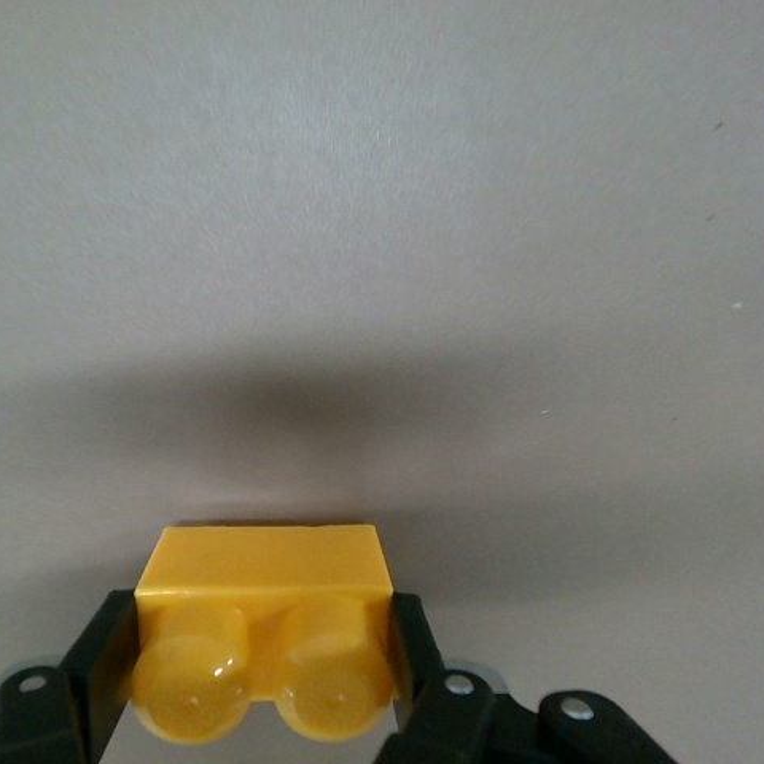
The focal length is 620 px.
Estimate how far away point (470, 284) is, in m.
0.18
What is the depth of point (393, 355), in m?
0.18
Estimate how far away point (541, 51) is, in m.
0.17
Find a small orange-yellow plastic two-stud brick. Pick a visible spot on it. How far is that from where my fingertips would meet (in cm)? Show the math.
Where the fingertips would meet: at (263, 622), depth: about 16.4 cm
Small orange-yellow plastic two-stud brick: at (253, 611), depth: about 14.8 cm
Ahead = object depth - fingertip depth = 14.8 - 16.4 = -1.6 cm
Right of the fingertips: about -0.1 cm
Down from the fingertips: about -0.9 cm
Straight-line distance = sqrt(ahead^2 + right^2 + down^2) = sqrt((-1.6)^2 + (-0.1)^2 + (-0.9)^2) = 1.8 cm
